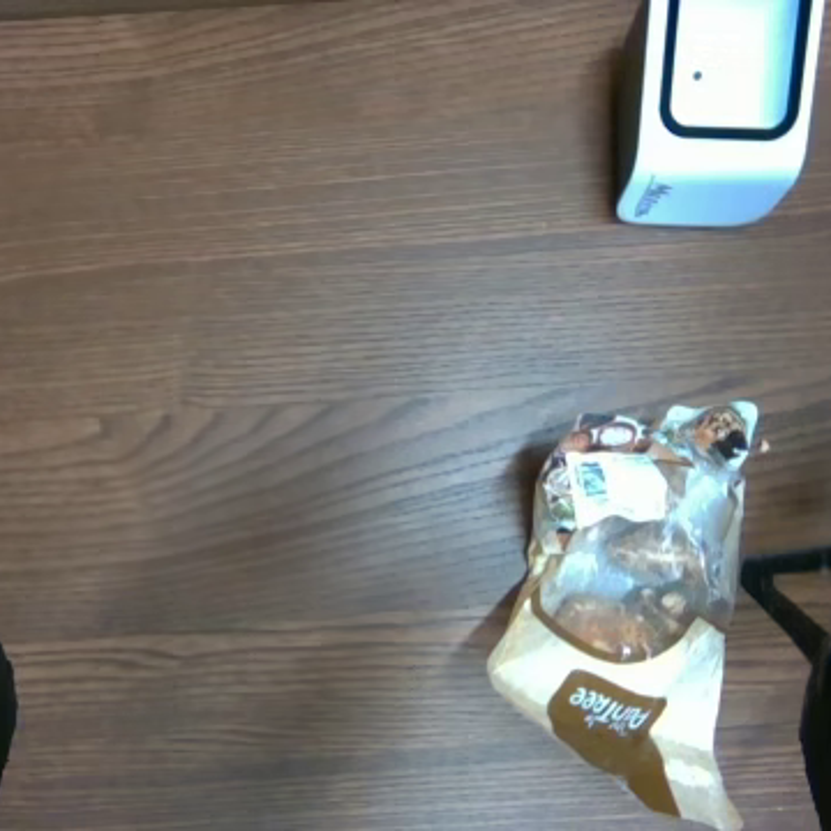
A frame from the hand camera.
Q: Compute the depth of the white label at <617, 483> in camera coordinates. Report lengths in centimeters. Answer in JSON.
A: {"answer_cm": 33.9}
Q: Quick check: width of the white label at <617, 483>? Report lengths in centimeters. Answer in JSON.
A: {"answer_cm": 2.8}
Q: How far does the white label at <617, 483> extend at its longest? Report lengths in centimeters. Answer in JSON.
A: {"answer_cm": 4.2}
